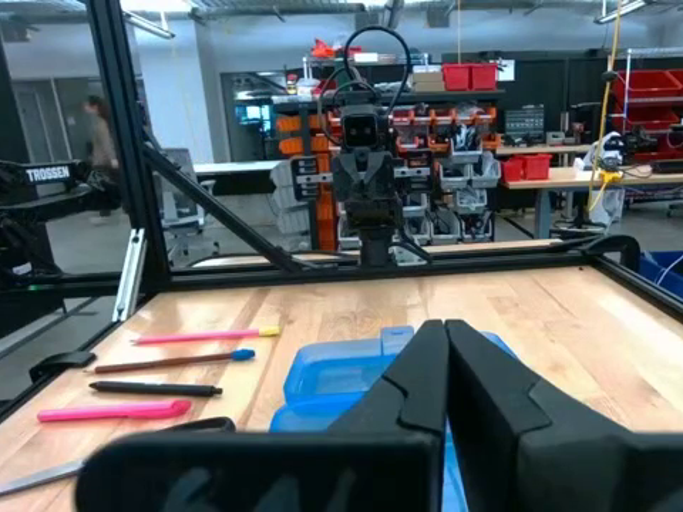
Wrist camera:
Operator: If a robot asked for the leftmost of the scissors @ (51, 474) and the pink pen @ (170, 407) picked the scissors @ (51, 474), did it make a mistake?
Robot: no
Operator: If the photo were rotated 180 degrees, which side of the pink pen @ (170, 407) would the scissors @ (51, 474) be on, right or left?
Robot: right
